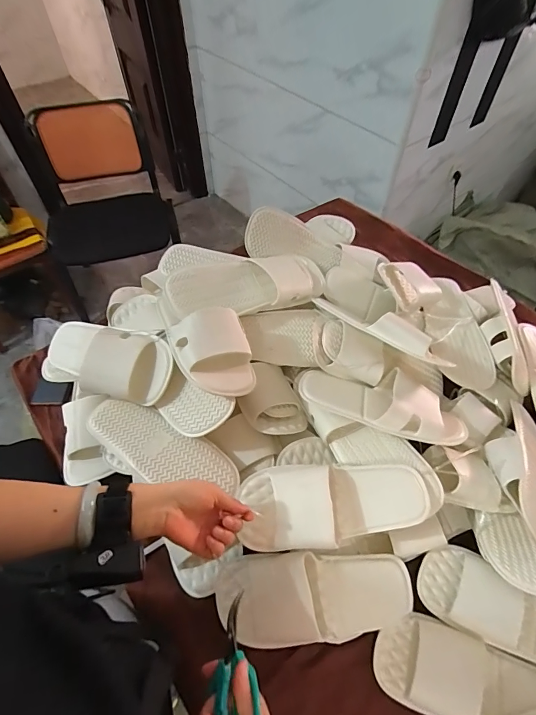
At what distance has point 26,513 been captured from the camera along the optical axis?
1.201ft

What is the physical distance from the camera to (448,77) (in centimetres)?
119.4

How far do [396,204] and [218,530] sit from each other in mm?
1468

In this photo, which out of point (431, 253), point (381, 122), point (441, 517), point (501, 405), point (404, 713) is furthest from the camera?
point (381, 122)

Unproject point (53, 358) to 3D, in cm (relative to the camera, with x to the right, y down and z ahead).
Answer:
(-40.1, 0.3, 70.2)

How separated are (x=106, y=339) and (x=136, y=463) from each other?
20.7 cm

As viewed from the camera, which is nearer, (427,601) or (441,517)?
(427,601)

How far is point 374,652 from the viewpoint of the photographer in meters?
0.505

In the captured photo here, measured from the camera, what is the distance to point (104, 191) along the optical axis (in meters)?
2.545

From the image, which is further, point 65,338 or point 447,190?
point 447,190

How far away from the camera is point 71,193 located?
2457 millimetres

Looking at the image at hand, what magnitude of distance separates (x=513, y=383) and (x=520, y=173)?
1933 mm

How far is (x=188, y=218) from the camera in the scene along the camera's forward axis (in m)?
2.345

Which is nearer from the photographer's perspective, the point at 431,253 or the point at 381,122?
the point at 431,253

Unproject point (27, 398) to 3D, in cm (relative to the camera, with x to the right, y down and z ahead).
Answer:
(-48.6, 8.3, 75.7)

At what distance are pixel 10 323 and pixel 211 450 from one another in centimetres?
178.7

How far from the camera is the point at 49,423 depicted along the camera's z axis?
27.67 inches

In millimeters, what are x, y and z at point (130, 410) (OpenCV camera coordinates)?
(-226, 88, 616)

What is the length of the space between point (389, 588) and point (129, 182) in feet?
8.692

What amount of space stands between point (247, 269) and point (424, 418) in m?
0.394

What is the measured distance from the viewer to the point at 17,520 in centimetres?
36.1

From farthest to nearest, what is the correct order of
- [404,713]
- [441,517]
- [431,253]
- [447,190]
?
[447,190] > [431,253] > [441,517] > [404,713]

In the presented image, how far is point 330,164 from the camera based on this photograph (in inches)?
63.31
